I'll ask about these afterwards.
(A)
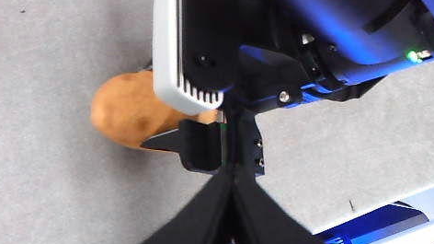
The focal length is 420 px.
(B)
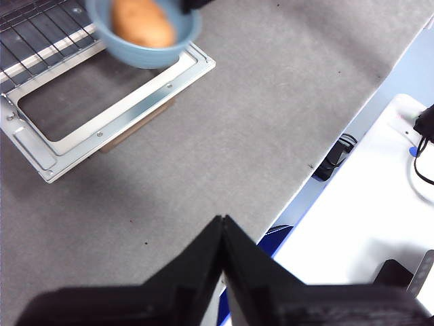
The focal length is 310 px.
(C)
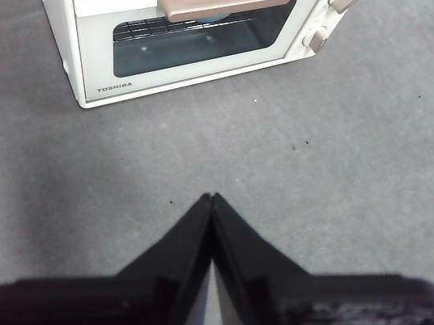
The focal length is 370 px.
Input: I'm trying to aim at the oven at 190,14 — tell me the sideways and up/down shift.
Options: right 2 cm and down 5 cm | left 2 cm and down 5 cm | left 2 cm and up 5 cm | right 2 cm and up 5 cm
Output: left 2 cm and up 5 cm
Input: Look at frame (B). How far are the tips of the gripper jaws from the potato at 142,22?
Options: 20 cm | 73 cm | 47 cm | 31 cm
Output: 31 cm
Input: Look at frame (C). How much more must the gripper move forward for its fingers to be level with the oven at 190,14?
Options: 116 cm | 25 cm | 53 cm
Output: 25 cm
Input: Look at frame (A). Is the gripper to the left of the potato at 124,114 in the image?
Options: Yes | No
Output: No
